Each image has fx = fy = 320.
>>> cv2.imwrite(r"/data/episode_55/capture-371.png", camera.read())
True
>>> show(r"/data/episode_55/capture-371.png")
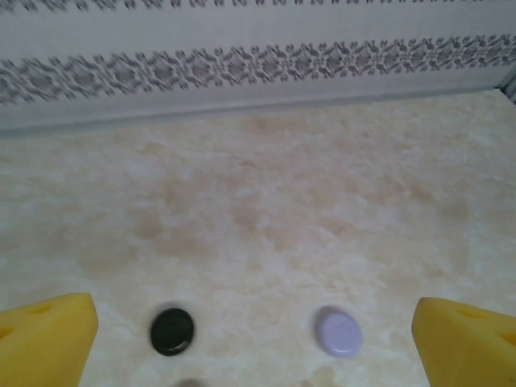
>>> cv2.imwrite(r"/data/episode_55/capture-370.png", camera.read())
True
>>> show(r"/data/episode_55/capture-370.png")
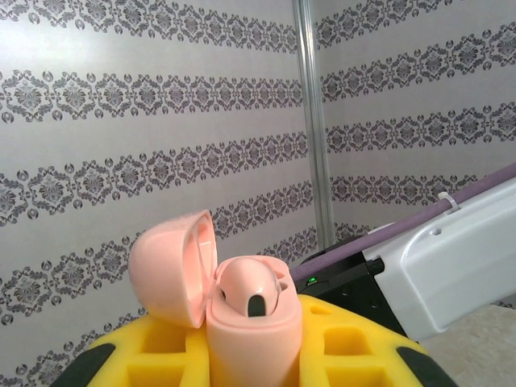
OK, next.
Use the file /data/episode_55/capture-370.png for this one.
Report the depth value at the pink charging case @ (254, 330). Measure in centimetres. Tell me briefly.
About 5.8 centimetres.

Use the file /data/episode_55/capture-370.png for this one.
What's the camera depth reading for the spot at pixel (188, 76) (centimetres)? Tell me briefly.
Looks like 61.5 centimetres.

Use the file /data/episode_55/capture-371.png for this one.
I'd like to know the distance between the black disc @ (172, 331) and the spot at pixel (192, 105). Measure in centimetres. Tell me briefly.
approx 38.7 centimetres

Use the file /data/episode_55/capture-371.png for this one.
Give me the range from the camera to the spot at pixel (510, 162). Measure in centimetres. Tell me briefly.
Depth: 55.8 centimetres.

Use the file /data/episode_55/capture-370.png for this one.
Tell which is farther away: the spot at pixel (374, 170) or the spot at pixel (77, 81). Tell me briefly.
The spot at pixel (374, 170), it's more distant.

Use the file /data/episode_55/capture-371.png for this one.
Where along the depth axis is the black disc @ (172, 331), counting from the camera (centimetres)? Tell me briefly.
The depth is 33.7 centimetres.

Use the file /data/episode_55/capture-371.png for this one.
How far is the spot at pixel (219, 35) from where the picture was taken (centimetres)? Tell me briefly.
Approximately 48.2 centimetres.

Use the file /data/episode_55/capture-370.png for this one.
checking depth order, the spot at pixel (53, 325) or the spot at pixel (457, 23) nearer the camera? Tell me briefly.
The spot at pixel (53, 325) is nearer.

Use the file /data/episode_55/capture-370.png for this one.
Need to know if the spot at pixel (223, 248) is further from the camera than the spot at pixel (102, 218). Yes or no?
yes

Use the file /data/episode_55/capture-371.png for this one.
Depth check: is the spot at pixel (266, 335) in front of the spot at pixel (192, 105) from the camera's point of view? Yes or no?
yes

